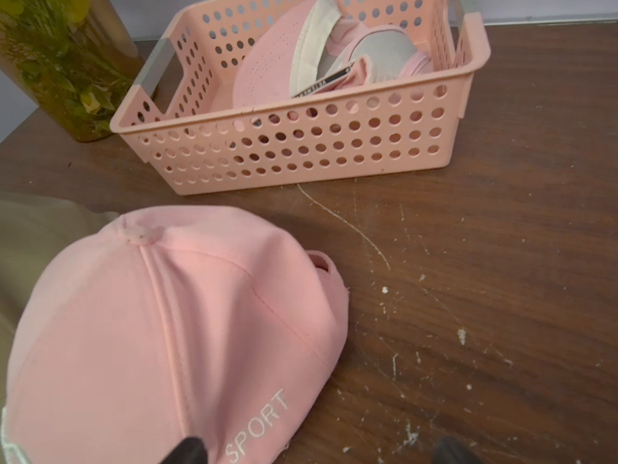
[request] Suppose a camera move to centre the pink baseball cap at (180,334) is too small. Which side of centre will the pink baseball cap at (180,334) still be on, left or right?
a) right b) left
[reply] b)
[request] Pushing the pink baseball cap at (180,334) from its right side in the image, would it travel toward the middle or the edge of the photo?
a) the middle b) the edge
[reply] b)
